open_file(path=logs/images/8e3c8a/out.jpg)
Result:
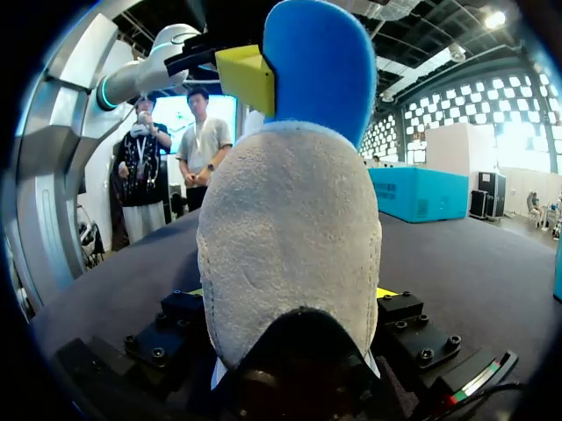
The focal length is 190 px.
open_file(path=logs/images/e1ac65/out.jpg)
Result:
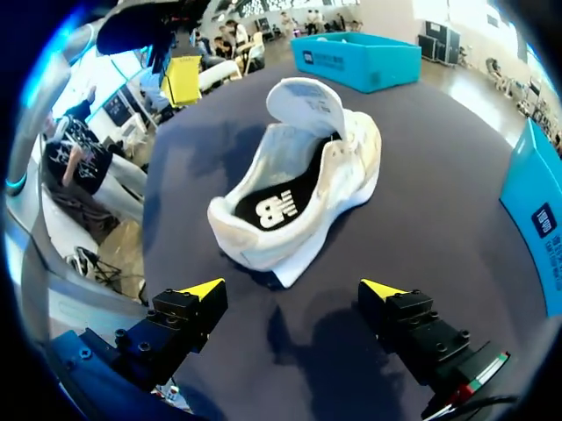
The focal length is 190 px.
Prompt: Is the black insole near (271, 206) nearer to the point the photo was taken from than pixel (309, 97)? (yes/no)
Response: no

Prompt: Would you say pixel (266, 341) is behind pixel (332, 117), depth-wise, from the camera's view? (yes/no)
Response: yes

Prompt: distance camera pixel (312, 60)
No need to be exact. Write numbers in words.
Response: forty-five centimetres

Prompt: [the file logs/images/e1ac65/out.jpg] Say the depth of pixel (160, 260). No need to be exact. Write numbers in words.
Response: twenty-seven centimetres

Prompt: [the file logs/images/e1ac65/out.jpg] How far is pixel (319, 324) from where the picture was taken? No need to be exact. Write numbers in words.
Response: eighteen centimetres

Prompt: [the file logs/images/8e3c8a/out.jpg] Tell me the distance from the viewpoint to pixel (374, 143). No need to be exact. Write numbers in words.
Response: six hundred forty-one centimetres

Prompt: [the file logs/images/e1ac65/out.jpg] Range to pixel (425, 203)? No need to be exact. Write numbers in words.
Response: twenty-two centimetres

